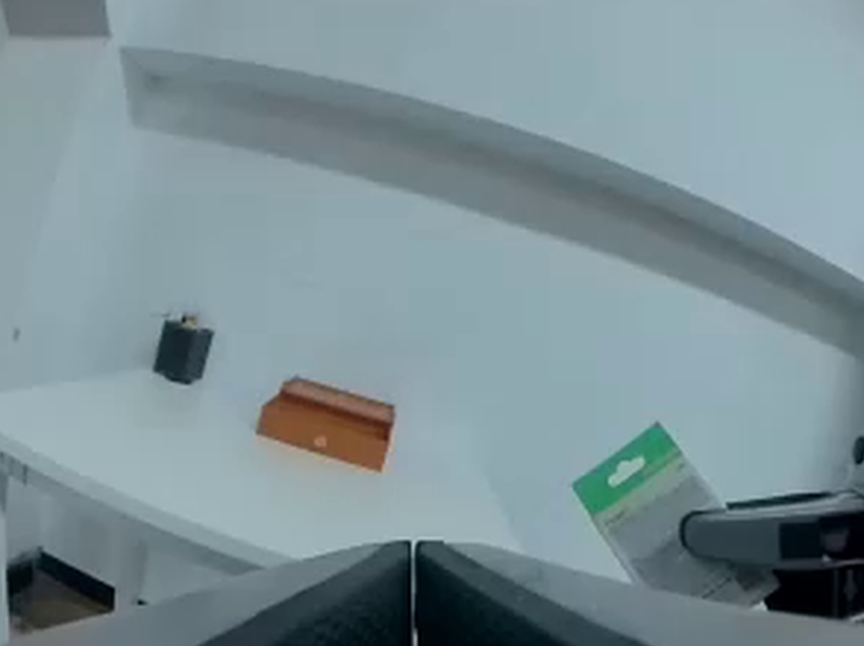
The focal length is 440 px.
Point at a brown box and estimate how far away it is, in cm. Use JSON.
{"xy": [327, 427], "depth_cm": 80.0}
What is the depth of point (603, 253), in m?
1.080
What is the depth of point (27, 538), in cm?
102.0
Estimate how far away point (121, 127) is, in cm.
100.1
